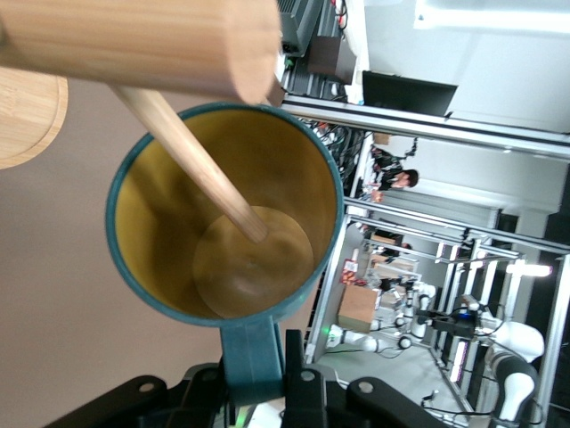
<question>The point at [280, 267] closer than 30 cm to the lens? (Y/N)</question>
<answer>Y</answer>
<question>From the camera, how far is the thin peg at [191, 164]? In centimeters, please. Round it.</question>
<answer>I'd say 11 cm.</answer>
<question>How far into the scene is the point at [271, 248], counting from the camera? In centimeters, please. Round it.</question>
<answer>18 cm.</answer>
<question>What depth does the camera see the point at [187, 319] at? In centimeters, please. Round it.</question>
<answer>The depth is 11 cm.</answer>
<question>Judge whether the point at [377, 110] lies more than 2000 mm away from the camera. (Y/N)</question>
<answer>N</answer>
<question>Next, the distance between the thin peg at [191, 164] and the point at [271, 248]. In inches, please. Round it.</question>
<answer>roughly 3 in</answer>
